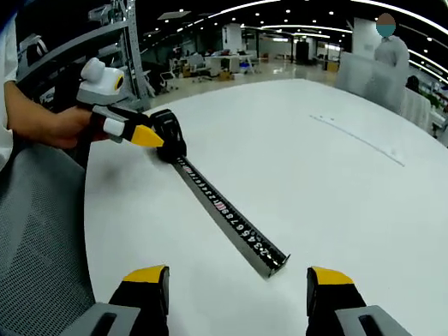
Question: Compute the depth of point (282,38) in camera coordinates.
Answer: It's roughly 474.6 cm from the lens.

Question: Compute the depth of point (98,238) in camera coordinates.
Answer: It's roughly 19.3 cm from the lens.

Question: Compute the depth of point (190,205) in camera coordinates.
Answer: It's roughly 22.9 cm from the lens.

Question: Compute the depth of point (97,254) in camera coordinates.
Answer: It's roughly 17.3 cm from the lens.

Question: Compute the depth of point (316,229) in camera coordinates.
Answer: It's roughly 17.9 cm from the lens.

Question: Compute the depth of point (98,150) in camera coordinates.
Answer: It's roughly 42.9 cm from the lens.

